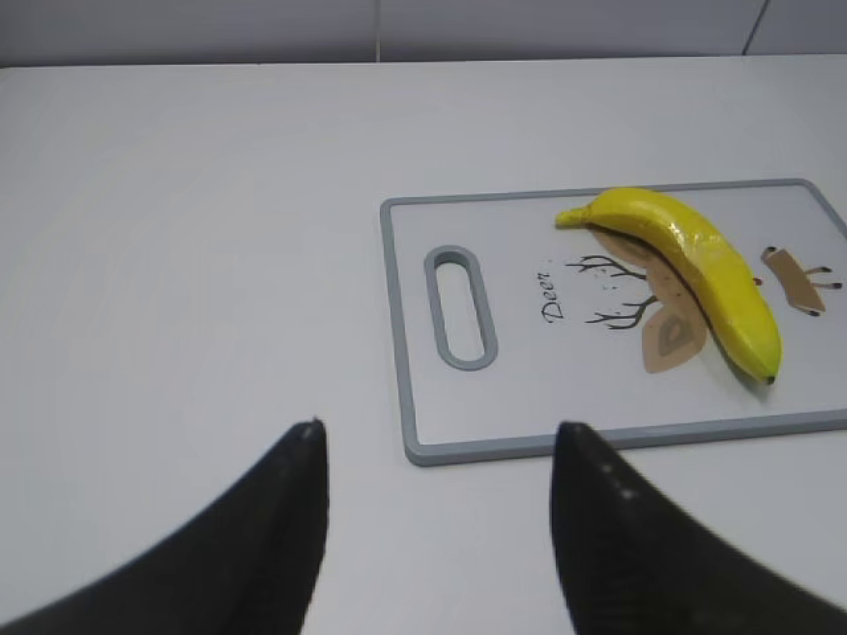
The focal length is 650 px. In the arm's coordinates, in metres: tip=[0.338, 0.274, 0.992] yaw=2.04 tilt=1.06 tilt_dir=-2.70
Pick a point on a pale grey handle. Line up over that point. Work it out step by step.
Pale grey handle: at (454, 254)
Going straight down, the gripper lands: below the picture
Offset right in the picture ≈ 0.028 m
Offset up in the picture ≈ 0.286 m
Picture right, in the arm's axes = (cos(yaw), sin(yaw)) = (cos(2.04), sin(2.04)) = (-0.452, 0.892)
Picture up, in the arm's axes = (-sin(yaw), cos(yaw)) = (-0.892, -0.452)
Move = offset right * picture right + offset up * picture up = 0.028 * (-0.452, 0.892) + 0.286 * (-0.892, -0.452) = (-0.268, -0.104) m
New position = tip + move = (0.338, 0.274) + (-0.268, -0.104) = (0.070, 0.170) m
Distance to move = sqrt((-0.268)^2 + (-0.104)^2) = 0.287 m
Already lined up (within 0.02 m)? 0.287 >= 0.02, so no
